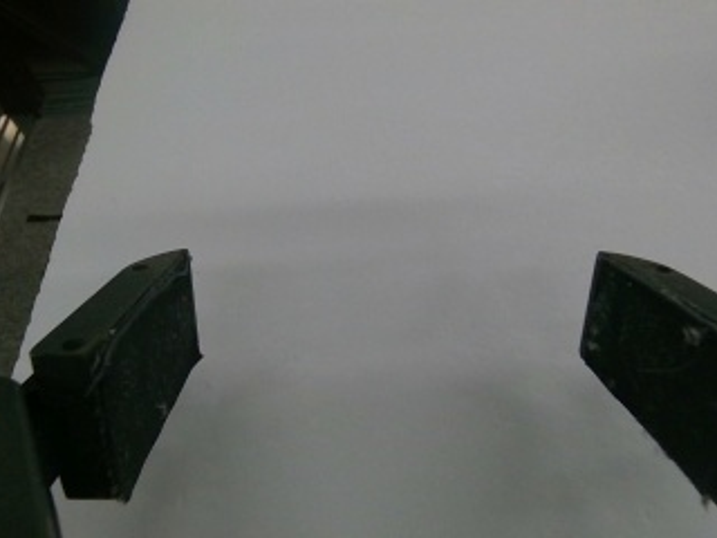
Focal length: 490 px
Prompt: The point at (518,368) nearer to the lens than the point at (137,189)? Return a boolean.
Response: true

Prompt: Give me the depth of the point at (341,223). In m, please. Tell me briefly.
Response: Roughly 0.16 m from the viewpoint.

Prompt: What distance is the point at (292,247) from the camera at? In m, please. Tell me briefly.
Response: About 0.16 m from the camera.

